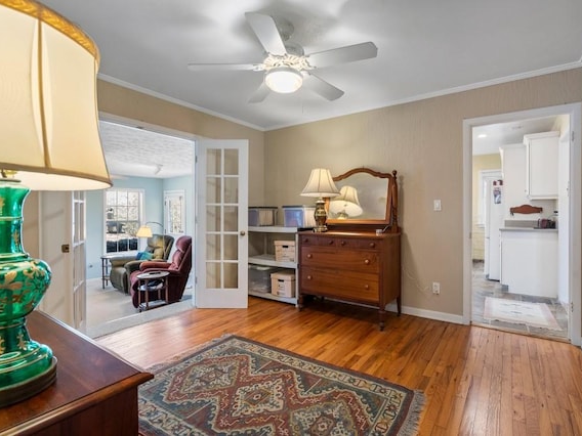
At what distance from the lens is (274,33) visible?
5.61 ft

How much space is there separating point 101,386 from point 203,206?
3.11 metres

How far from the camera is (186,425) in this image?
161 cm

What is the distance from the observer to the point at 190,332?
9.38ft

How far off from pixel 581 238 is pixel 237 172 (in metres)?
3.44

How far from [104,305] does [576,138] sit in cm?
641

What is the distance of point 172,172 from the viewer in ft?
24.5

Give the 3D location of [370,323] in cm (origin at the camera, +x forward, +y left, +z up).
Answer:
(301, -82, -108)

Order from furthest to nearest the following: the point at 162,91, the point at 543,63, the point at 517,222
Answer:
the point at 517,222
the point at 162,91
the point at 543,63

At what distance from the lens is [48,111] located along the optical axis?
1.73 ft

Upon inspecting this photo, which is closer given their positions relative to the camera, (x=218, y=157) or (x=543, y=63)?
(x=543, y=63)

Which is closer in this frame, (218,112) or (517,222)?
(218,112)

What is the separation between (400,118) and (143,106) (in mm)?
2758

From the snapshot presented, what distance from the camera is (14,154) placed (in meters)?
0.47

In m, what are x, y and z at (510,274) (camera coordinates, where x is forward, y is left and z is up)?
(4.19, -3.20, -0.83)

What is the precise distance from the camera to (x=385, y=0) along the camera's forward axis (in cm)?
177

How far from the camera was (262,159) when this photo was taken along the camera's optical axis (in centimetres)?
456

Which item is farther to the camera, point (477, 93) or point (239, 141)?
point (239, 141)

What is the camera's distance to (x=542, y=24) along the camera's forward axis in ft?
6.37

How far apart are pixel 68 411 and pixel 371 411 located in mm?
1598

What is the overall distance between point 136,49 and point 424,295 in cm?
352

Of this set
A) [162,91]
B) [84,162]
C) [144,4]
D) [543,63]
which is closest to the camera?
[84,162]

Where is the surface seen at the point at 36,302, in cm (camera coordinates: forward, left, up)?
(66, 54, -18)
